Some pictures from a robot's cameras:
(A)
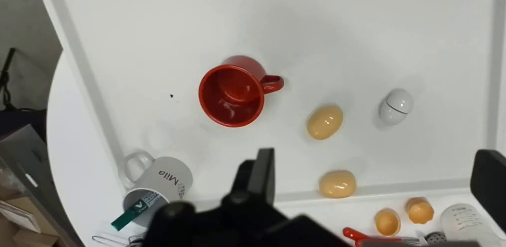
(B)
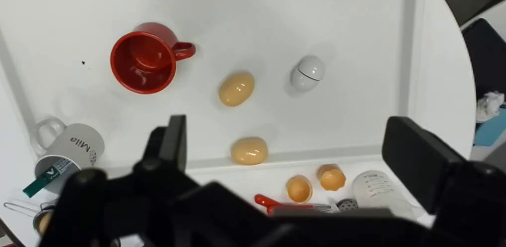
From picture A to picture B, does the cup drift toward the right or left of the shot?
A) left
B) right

A

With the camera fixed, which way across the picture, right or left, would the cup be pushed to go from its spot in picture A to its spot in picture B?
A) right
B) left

B

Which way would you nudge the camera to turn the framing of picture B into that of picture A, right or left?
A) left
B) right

A

